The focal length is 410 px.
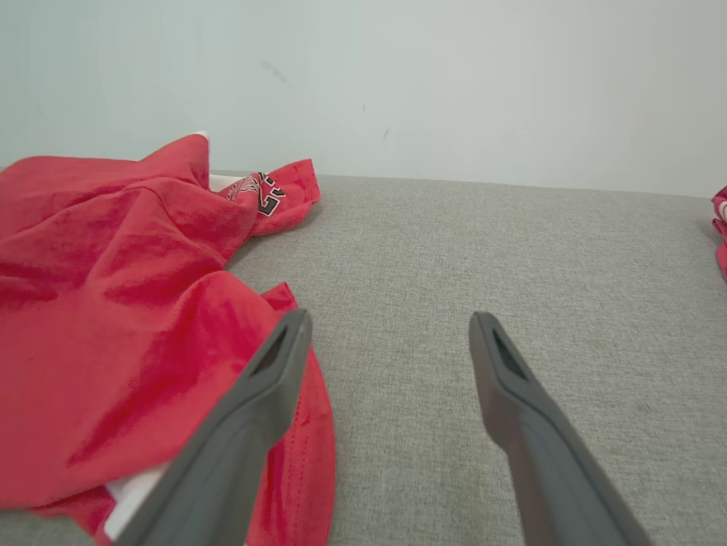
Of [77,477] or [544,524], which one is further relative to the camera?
[77,477]

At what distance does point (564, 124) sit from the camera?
0.531 m

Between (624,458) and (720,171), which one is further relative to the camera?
(720,171)

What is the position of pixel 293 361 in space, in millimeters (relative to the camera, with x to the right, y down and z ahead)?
(-15, 19, 88)

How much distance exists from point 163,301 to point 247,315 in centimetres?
4.4

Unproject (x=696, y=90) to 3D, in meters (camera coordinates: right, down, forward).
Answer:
(0.423, -0.233, 0.476)

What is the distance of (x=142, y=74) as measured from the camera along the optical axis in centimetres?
61.3

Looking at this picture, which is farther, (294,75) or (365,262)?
(294,75)

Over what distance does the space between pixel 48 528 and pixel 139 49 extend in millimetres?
640

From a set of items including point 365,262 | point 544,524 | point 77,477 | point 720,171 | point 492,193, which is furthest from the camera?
point 720,171

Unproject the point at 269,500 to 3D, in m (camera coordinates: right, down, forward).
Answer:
(-0.032, 0.078, 0.145)

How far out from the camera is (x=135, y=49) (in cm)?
59.4

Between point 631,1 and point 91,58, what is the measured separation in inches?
29.24

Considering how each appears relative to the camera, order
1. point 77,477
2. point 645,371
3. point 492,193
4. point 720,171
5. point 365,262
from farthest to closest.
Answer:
point 720,171, point 492,193, point 365,262, point 645,371, point 77,477

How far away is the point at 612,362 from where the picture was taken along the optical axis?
0.193 metres

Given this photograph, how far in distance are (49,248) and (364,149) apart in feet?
1.498

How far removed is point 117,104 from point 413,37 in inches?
18.36

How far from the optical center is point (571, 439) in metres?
0.068

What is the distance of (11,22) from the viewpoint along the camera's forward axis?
614 millimetres

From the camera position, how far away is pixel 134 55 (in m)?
0.599

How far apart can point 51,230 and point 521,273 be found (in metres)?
0.257

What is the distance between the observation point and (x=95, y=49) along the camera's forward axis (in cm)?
60.7

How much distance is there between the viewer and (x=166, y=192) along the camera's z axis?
222 millimetres
